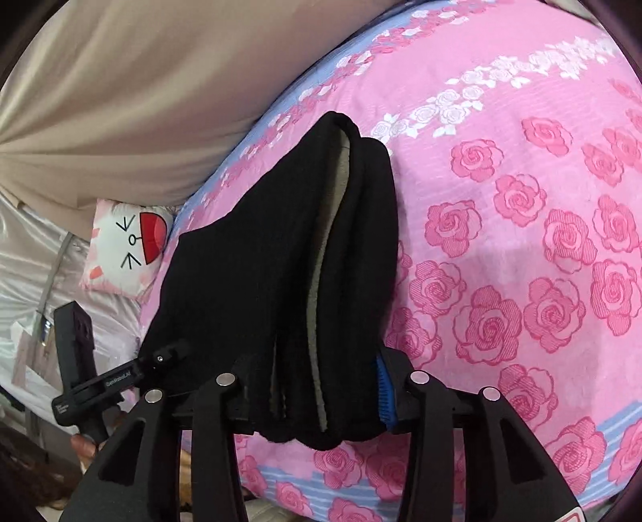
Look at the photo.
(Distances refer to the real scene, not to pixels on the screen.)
Prompt: Measure the straight-line distance from the point at (x=368, y=86) to the point at (x=408, y=337). Tell me briefly.
Response: Roughly 28.7 centimetres in a straight line.

Prompt: Measure the straight-line distance from the point at (x=341, y=147) to the point at (x=322, y=74). Tell me briefly.
Response: Roughly 35.7 centimetres in a straight line.

Prompt: Measure the straight-line distance from the point at (x=127, y=152) to the point at (x=460, y=257). Tell me briefly.
Response: Roughly 75.1 centimetres in a straight line.

Prompt: From the camera's viewpoint, is the point at (x=341, y=147) closer in than the point at (x=408, y=337)? Write 1 for yes and 0 for no.
Response: 0

Prompt: 80 centimetres — is the point at (x=127, y=152) closer than that to the camera? Write 1 for yes and 0 for no.
Response: 1

Prompt: Is it the point at (x=368, y=86) or the point at (x=322, y=74) that's closer to the camera? Tell me briefly.
Response: That's the point at (x=368, y=86).

Prompt: Compute the depth of the point at (x=460, y=257) in camera coordinates. Tell me briefly.
Response: Its depth is about 10.5 centimetres.

